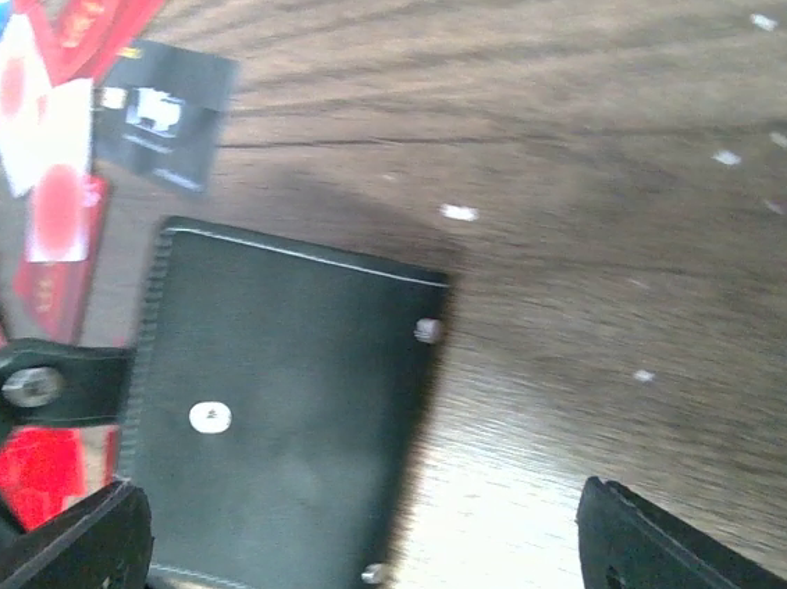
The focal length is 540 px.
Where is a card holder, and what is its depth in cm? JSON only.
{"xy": [281, 382], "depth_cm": 14.9}
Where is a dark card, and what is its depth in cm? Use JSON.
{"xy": [164, 97], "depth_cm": 22.1}
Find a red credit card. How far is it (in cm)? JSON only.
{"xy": [53, 288], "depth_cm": 27.2}
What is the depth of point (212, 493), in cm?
15.4
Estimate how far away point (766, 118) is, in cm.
10.9
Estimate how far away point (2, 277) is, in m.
0.307
